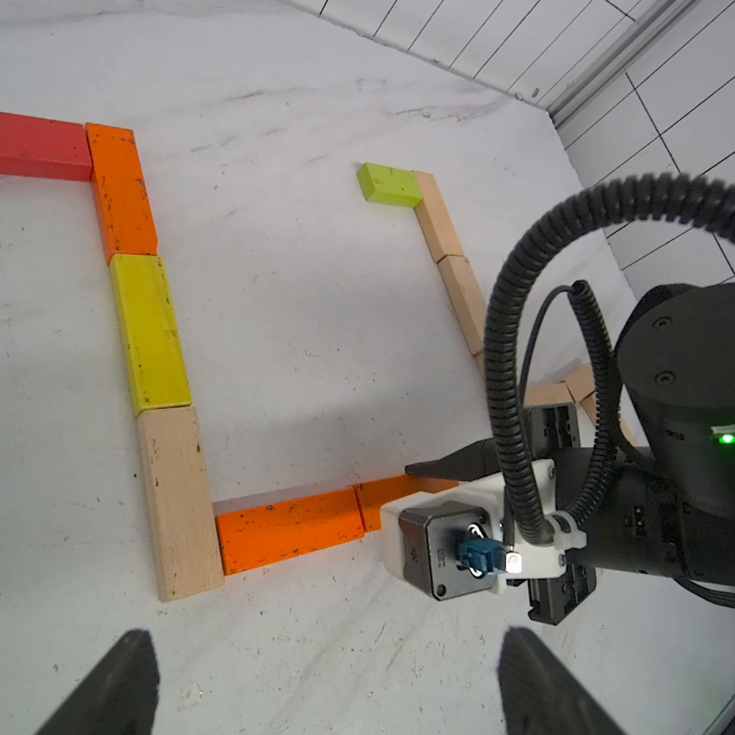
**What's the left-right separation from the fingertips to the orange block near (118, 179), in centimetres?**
Roughly 12cm to the left for the orange block near (118, 179).

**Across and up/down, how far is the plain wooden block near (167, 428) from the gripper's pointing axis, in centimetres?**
Aligning the claw with the plain wooden block near (167, 428) in the end effector's frame takes 8cm to the left and 5cm down.

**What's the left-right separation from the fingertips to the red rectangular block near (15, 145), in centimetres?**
Roughly 16cm to the left for the red rectangular block near (15, 145).

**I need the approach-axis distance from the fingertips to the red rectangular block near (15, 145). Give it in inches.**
Looks like 9in.

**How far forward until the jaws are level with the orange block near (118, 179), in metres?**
The orange block near (118, 179) is 0.25m ahead.

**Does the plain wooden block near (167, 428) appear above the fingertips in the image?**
Yes.

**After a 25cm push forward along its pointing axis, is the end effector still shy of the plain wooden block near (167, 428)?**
No.

